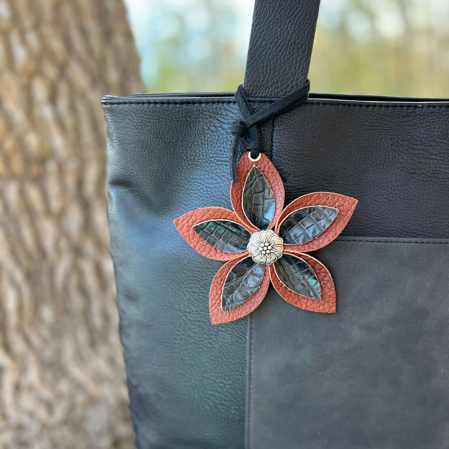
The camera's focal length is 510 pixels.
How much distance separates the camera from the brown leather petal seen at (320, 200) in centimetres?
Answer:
32.1
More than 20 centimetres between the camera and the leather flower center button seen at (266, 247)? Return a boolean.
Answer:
True
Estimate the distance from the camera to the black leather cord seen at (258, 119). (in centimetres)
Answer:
31.9
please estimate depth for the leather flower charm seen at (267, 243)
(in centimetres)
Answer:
31.6
